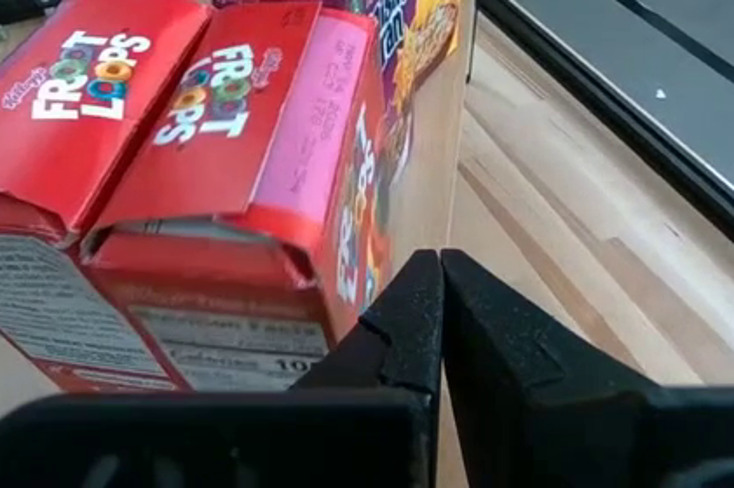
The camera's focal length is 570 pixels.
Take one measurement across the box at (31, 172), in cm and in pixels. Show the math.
True size ≈ 7.7 cm
Edge pixels: (15, 346), (46, 21)
Size in pixels = √((46 - 15)² + (346 - 21)²) = 326 px
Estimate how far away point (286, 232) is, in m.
0.088
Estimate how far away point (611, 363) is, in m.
0.064
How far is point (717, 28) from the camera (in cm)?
207.1
